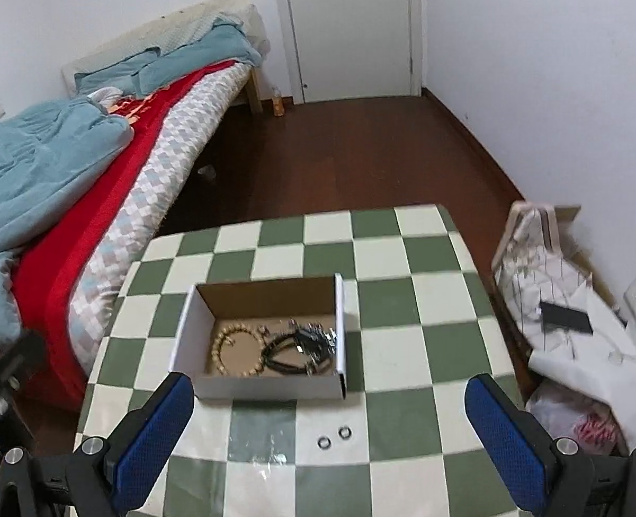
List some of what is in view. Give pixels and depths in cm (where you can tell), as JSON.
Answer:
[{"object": "wooden bead bracelet", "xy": [230, 355]}, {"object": "bed", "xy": [84, 201], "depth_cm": 63.4}, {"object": "black band", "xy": [286, 360]}, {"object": "dark phone", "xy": [564, 318], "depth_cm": 57.7}, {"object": "shallow cardboard box", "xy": [274, 386], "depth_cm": 29.6}, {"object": "white door", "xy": [346, 12], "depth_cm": 166.5}]

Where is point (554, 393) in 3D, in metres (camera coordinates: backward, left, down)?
(-0.550, -0.537, 0.296)

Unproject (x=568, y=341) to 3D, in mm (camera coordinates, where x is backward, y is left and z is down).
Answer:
(-538, -542, 170)

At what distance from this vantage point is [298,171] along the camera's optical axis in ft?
4.871

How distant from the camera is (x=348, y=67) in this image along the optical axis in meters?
1.962

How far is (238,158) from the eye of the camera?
65.63 inches

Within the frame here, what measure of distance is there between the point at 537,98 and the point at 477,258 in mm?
619

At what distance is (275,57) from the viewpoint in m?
1.890

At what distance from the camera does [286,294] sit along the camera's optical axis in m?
0.376

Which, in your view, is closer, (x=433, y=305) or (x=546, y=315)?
(x=433, y=305)

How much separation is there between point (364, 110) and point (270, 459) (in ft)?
6.825

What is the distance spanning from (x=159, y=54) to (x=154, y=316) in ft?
6.774

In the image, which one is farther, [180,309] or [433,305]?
[180,309]

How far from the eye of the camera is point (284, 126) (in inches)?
74.63

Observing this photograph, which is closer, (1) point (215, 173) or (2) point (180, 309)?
(2) point (180, 309)

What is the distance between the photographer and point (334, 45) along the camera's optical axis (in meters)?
1.847

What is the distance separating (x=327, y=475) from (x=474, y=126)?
1.648 metres

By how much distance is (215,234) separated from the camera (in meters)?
0.541
